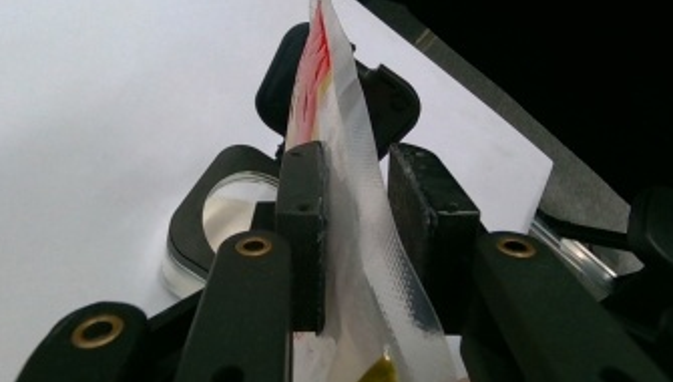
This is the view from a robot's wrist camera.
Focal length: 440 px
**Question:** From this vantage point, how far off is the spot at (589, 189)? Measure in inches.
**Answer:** 60.3 inches

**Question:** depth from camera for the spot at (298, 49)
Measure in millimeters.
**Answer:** 197 millimeters

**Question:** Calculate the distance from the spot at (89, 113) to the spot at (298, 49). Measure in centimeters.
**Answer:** 18.3 centimeters

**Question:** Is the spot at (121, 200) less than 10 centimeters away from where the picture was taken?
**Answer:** no

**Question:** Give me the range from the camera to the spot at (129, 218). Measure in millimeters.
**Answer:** 278 millimeters

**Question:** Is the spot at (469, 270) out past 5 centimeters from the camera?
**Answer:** yes

